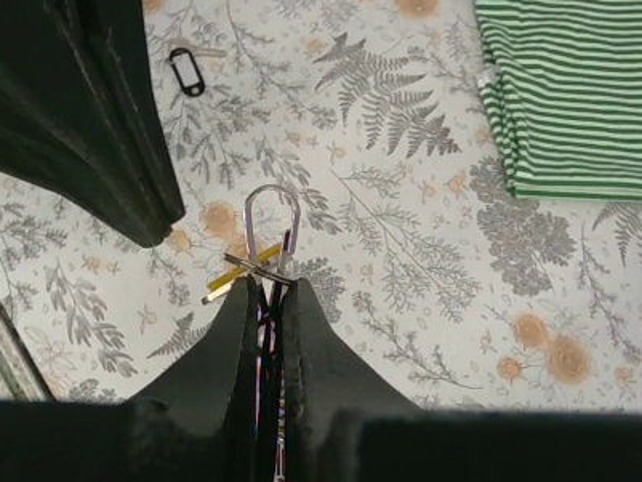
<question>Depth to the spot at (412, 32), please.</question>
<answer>That's 60.6 cm.</answer>
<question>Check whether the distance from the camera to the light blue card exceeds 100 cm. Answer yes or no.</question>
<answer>I can't tell, because I don't see any light blue card.</answer>
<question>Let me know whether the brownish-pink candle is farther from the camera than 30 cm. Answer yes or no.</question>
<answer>No brownish-pink candle in view, so I can't say.</answer>
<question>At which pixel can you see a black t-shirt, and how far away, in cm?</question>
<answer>I don't see a black t-shirt.</answer>
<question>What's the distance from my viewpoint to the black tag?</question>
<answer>54.1 cm or so.</answer>
